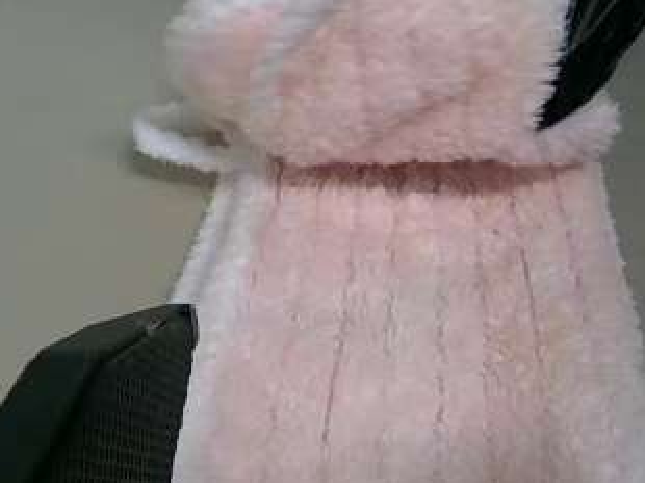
In three-dimensional space, how far apart are the spot at pixel (544, 267) and the spot at pixel (221, 38)? A rough figure will do.
10 cm

If I'm looking through this camera, how far away is the spot at pixel (265, 396)? A rough figure will do.
17 cm

Distance of the spot at pixel (544, 267) from the lens? A rough figure will do.
20 cm

Taking depth into account, what's the distance between the spot at pixel (252, 38) and the spot at pixel (265, 396)? A rough figure will do.
10 cm

I want to know how far the spot at pixel (252, 38) is from the camera. A rough figure will do.
22 cm

distance from camera to the spot at pixel (119, 267)? A rough figure will do.
21 cm

